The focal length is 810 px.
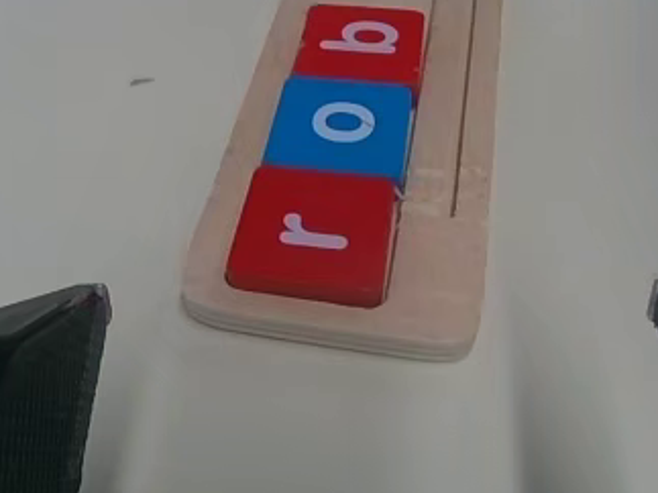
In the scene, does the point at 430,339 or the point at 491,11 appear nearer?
the point at 430,339

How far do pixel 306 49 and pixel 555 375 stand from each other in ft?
0.310

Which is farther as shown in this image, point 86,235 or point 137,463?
point 86,235

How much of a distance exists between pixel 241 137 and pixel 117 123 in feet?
0.121

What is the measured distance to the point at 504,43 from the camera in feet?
0.717

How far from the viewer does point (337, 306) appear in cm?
14.7

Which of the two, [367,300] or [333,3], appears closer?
[367,300]

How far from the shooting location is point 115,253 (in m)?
0.172

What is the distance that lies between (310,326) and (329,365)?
1.3 centimetres

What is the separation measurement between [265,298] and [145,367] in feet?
0.091

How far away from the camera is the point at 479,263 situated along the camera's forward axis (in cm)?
15.6

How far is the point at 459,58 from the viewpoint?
0.650 feet

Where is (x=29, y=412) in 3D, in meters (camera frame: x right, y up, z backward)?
(-0.029, -0.016, -0.077)

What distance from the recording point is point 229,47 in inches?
8.51

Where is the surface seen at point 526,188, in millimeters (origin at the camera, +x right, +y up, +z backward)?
(46, 13, -187)

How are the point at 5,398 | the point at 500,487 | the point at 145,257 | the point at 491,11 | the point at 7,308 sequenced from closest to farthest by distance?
1. the point at 5,398
2. the point at 7,308
3. the point at 500,487
4. the point at 145,257
5. the point at 491,11

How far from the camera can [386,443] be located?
0.145 m

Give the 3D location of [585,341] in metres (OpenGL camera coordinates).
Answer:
(0.051, -0.019, -0.159)

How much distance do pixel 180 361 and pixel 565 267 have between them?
0.083m

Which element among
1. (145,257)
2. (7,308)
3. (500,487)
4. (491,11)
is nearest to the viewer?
(7,308)

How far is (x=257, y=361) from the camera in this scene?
155 millimetres

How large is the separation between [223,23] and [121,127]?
0.048 meters

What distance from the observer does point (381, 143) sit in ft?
0.552
